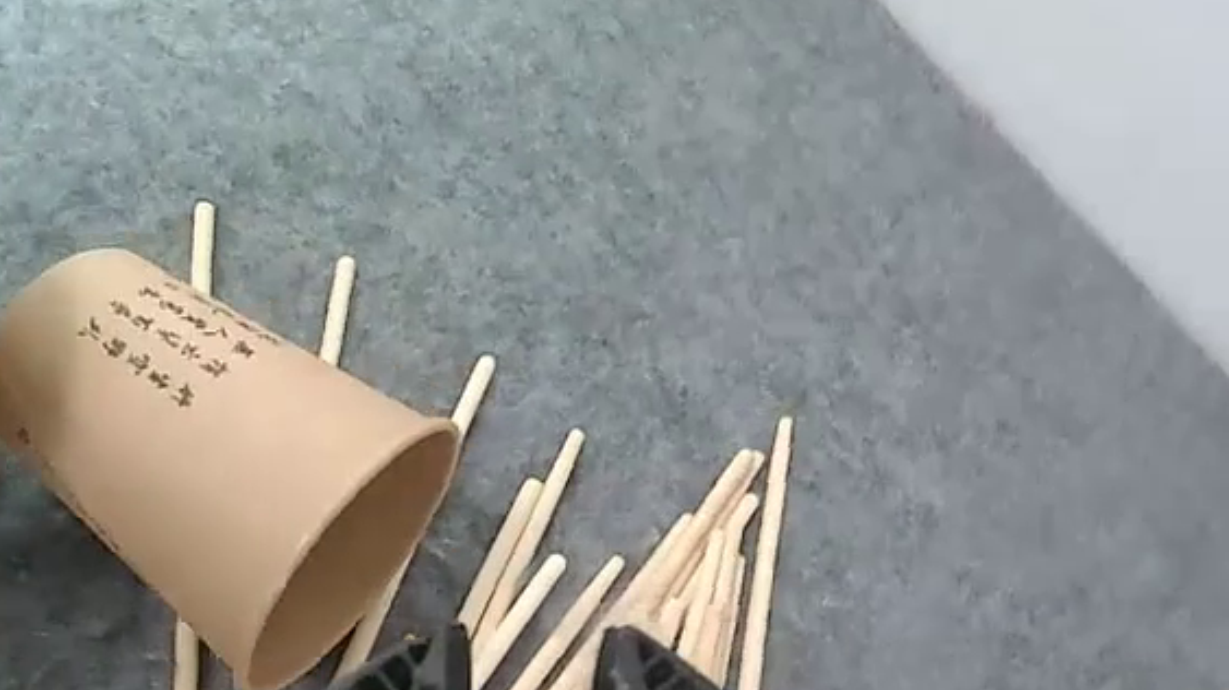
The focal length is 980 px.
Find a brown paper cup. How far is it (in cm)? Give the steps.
Pixel: (252, 477)
Edges: (136, 571), (263, 330)
Size in the image = √((263 - 136)² + (571 - 330)²) = 272 px
True size ≈ 5.6 cm
Distance = focal length · true size / size in the image = 980 · 5.6 / 272 = 20.2 cm
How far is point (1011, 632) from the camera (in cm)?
31.4
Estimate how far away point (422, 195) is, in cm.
31.5
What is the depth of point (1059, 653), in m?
0.316
